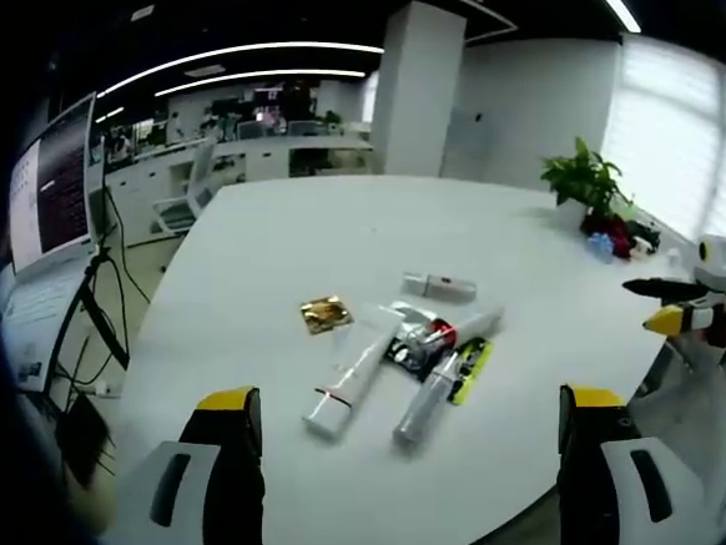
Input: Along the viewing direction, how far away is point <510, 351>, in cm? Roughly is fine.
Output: Around 32 cm
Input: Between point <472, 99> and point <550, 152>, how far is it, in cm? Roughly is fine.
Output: Around 135 cm
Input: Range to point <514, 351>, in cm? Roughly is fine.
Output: Around 32 cm
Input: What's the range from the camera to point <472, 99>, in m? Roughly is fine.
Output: Around 2.64 m
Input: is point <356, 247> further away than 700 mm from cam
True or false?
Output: False
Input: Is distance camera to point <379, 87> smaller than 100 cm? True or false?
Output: False
